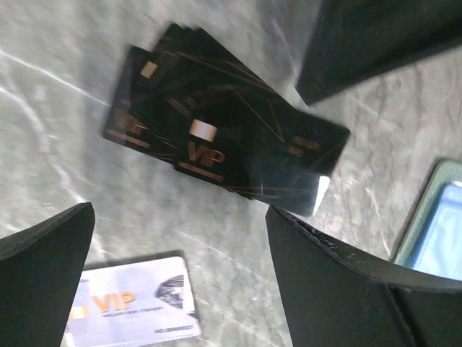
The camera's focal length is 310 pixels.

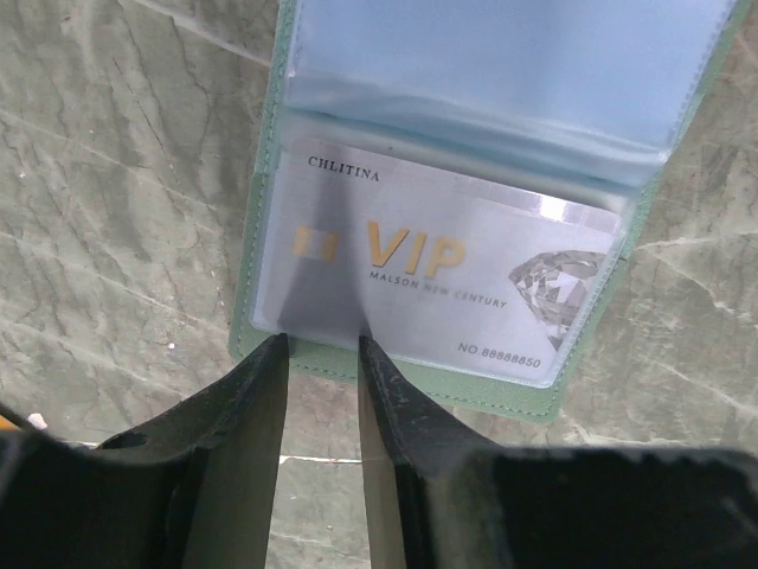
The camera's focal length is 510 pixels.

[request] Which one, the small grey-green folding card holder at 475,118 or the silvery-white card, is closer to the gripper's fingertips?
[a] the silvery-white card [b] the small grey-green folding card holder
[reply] a
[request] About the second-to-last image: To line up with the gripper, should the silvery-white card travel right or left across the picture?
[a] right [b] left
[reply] a
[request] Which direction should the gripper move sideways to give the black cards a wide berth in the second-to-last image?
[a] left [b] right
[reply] a
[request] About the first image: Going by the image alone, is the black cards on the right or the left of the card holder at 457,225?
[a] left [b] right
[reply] a
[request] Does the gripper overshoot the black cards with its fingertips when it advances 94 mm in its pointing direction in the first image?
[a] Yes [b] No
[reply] a
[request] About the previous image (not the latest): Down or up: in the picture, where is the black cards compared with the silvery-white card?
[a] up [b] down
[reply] a
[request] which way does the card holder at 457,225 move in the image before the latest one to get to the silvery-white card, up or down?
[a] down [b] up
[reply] a
